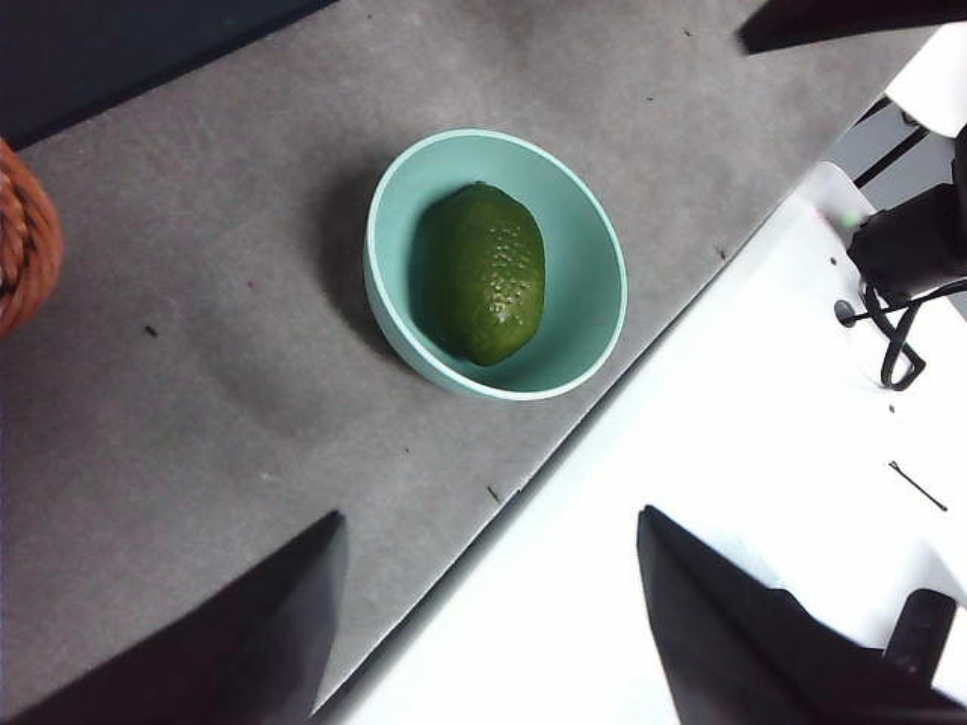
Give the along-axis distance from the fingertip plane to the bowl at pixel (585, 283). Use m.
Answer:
0.215 metres
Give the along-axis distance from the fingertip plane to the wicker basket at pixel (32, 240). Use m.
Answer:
0.098 metres
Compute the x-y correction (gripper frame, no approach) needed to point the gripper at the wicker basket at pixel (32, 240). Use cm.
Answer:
left by 13.7 centimetres, then up by 3.4 centimetres
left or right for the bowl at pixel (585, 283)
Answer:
right
